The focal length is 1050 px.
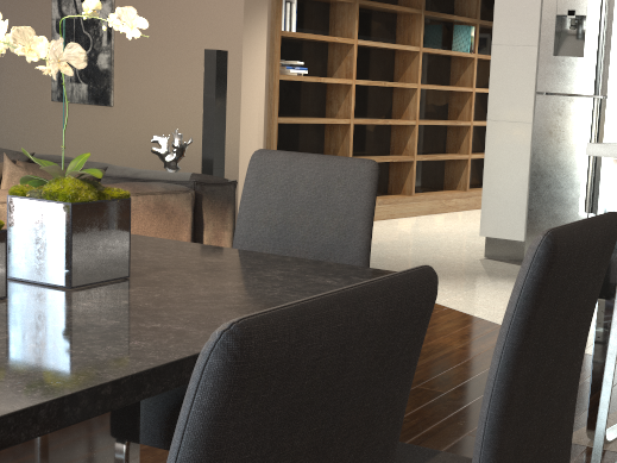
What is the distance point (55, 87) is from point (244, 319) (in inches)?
336

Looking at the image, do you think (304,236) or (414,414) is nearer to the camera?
(304,236)

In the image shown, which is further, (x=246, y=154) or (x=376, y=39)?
(x=376, y=39)

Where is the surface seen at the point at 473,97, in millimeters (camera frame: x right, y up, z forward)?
(1582, 1286, 9910)

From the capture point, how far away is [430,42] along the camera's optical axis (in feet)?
31.9

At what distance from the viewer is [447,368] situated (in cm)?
431

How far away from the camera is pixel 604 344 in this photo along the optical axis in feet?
11.0

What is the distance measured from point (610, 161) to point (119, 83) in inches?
229

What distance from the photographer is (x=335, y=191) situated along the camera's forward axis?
2.55 meters

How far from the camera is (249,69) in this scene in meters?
7.65

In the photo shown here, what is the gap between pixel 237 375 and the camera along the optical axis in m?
0.77

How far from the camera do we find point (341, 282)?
6.67ft

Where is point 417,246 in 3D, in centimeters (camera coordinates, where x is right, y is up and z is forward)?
(80, -11, 760)

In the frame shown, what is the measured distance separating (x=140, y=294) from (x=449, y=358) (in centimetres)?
279

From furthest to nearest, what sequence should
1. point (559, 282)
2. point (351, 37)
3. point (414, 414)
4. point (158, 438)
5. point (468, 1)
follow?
1. point (468, 1)
2. point (351, 37)
3. point (414, 414)
4. point (158, 438)
5. point (559, 282)

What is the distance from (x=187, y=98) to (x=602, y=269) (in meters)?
6.60

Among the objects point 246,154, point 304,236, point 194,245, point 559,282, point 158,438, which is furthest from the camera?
point 246,154

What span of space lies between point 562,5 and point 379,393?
20.3 ft

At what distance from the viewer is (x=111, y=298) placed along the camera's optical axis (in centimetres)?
182

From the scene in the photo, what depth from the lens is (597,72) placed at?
264 inches

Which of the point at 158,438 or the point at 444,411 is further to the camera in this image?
the point at 444,411

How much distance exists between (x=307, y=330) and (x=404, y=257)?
20.6 feet

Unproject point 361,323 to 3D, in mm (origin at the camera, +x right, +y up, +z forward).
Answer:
(47, -80, 913)
